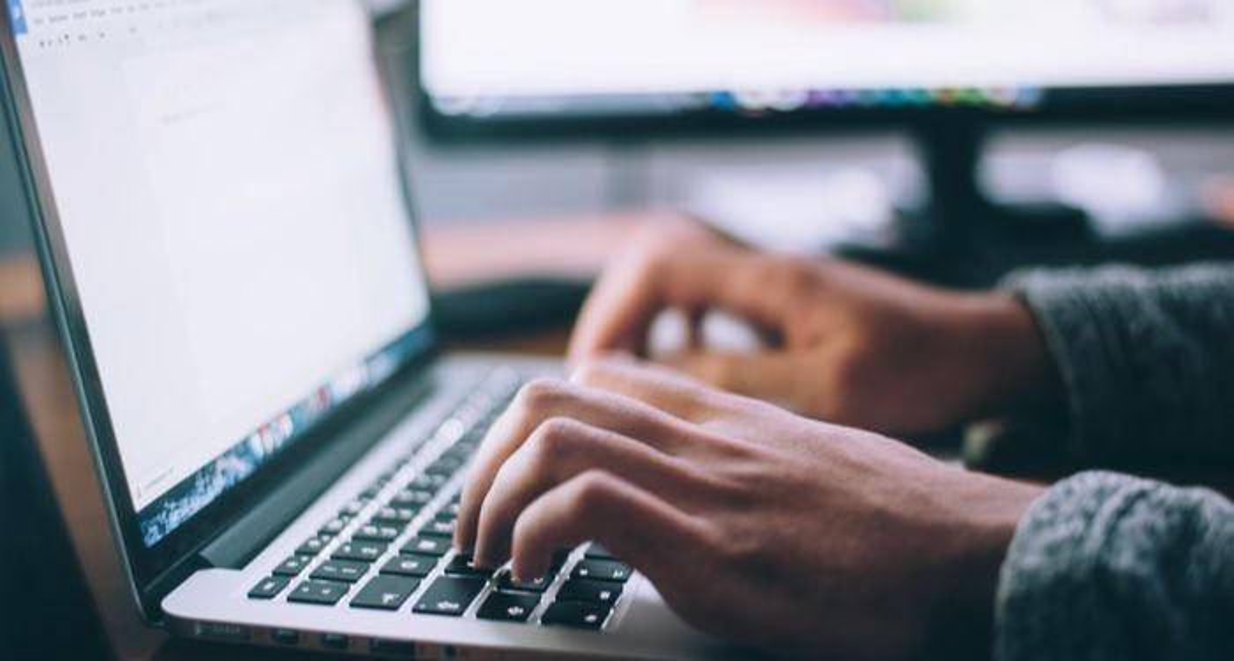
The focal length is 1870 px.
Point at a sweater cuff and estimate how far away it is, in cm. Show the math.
Position in the image: (1079, 355)
Endpoints: (1053, 272), (1111, 453)
Size in the image = sqrt((1111 - 1053)**2 + (453 - 272)**2) = 190 px
Actual size ~ 7.2 cm
Depth = focal length * actual size / size in the image = 1870 * 7.2 / 190 = 70.9 cm
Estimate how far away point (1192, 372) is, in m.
0.71
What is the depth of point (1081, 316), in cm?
72.4
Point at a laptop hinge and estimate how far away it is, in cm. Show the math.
Position in the image: (312, 478)
Endpoints: (212, 566), (431, 371)
Size in the image = sqrt((431 - 212)**2 + (566 - 371)**2) = 293 px
Actual size ~ 10.2 cm
Depth = focal length * actual size / size in the image = 1870 * 10.2 / 293 = 65.1 cm
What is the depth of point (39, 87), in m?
0.56
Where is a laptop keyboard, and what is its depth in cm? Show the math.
Position in the image: (422, 552)
Endpoints: (274, 566), (630, 570)
Size in the image = sqrt((630 - 274)**2 + (570 - 566)**2) = 356 px
Actual size ~ 11.1 cm
Depth = focal length * actual size / size in the image = 1870 * 11.1 / 356 = 58.3 cm
